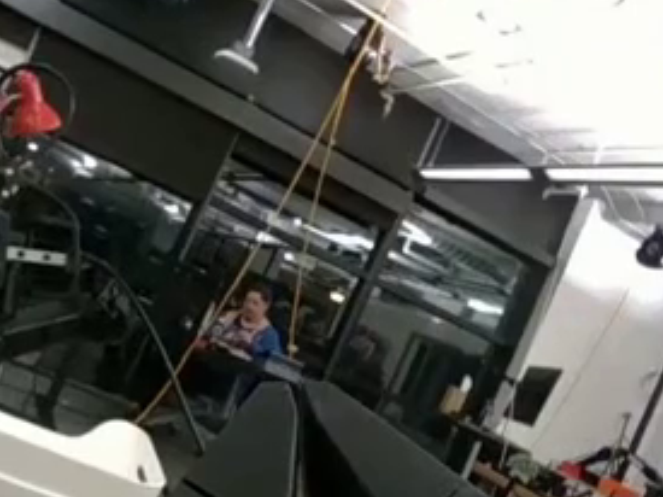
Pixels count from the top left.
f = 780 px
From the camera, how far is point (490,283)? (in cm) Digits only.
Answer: 528
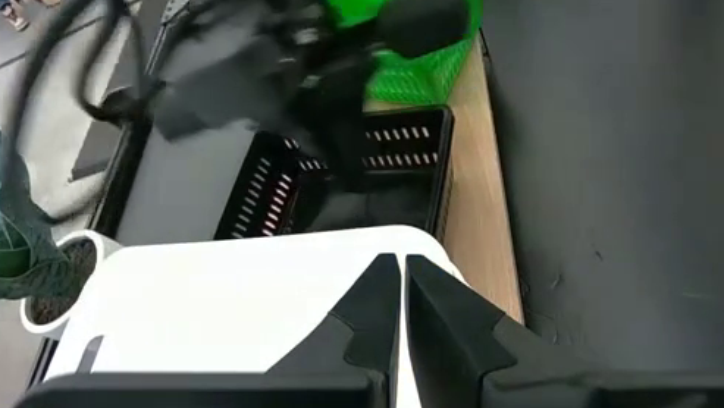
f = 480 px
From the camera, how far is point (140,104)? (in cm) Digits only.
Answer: 21
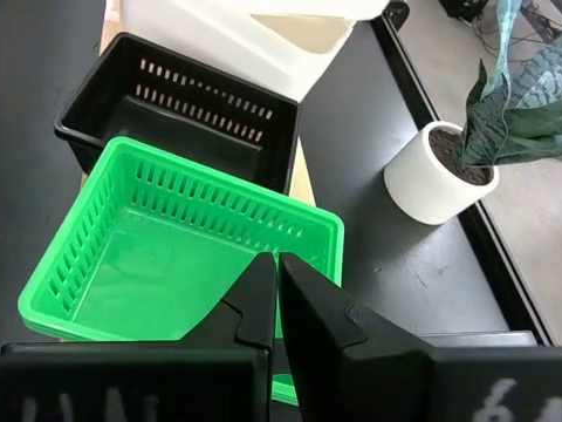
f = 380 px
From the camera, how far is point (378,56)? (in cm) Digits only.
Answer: 64
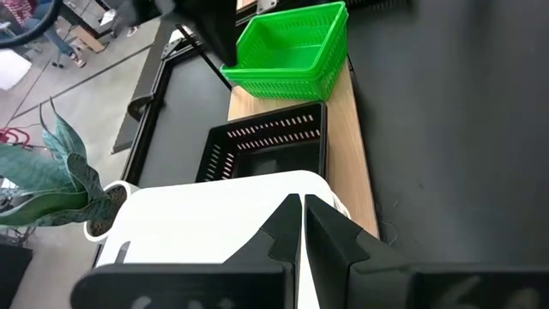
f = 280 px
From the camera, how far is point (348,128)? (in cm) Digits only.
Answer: 33
